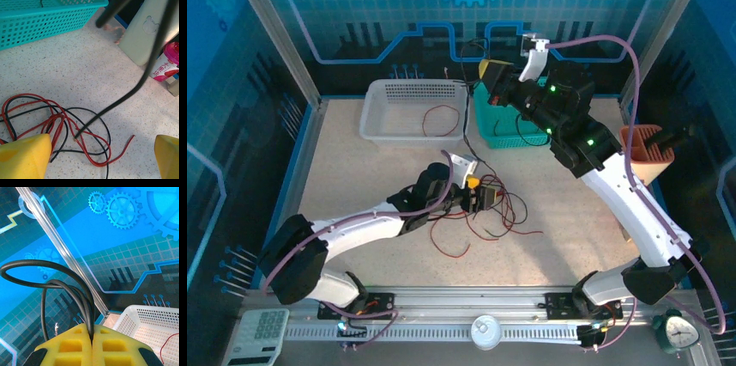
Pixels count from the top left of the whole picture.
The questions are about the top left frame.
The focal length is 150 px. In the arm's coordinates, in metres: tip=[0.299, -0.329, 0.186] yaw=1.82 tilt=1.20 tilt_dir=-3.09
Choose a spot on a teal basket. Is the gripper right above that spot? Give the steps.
Teal basket: at (36, 22)
Going straight down, the gripper lands at: (50, 177)
Gap right in the image ~ -0.096 m
Gap up in the image ~ 0.238 m
Image right, in the arm's axes = (cos(yaw), sin(yaw)) = (cos(1.82), sin(1.82)) = (-0.247, 0.969)
Image up, in the arm's axes = (-sin(yaw), cos(yaw)) = (-0.969, -0.247)
Move = gap right * image right + gap up * image up = -0.096 * (-0.247, 0.969) + 0.238 * (-0.969, -0.247) = (-0.207, -0.152) m
Goal = tip + move = (0.299, -0.329) + (-0.207, -0.152) = (0.092, -0.481) m
Distance to move = sqrt((-0.207)**2 + (-0.152)**2) = 0.257 m
Lined up (within 0.02 m)? 0.257 >= 0.02, so no
